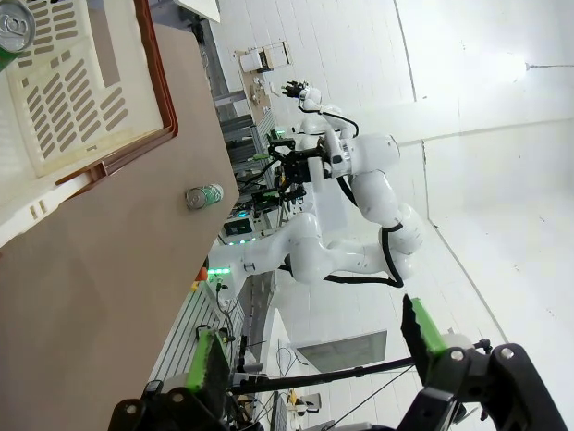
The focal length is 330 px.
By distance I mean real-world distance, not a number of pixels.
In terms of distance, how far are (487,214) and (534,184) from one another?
2.986 feet

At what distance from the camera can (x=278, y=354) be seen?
1.34 metres

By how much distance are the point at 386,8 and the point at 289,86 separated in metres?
1.57

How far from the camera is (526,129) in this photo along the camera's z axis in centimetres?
336.7

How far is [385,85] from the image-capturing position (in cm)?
336.2

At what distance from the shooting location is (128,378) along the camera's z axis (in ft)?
1.37

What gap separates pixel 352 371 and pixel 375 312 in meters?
2.35

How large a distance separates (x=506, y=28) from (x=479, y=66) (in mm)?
645

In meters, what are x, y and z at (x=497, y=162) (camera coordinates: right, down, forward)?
(2.648, -0.707, 3.603)

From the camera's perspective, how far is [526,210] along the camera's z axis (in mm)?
3583

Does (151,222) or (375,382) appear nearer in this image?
(151,222)

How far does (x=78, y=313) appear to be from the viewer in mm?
355

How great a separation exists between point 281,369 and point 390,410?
135.7cm

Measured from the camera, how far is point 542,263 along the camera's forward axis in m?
2.82

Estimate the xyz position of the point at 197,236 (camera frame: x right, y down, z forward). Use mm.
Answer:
(-216, 49, 782)

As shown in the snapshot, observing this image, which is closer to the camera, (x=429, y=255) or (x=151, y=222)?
(x=151, y=222)

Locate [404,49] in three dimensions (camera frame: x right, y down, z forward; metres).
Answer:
(1.248, -1.809, 3.156)

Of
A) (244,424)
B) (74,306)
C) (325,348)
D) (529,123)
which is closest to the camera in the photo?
(74,306)

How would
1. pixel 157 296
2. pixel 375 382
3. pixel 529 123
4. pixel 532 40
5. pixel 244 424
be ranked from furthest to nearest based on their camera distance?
pixel 529 123 > pixel 532 40 > pixel 375 382 > pixel 244 424 > pixel 157 296

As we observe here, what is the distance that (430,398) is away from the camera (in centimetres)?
7.0

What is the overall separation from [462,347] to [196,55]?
40.44 inches

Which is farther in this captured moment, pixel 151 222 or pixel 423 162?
pixel 423 162

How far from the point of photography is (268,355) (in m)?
1.22
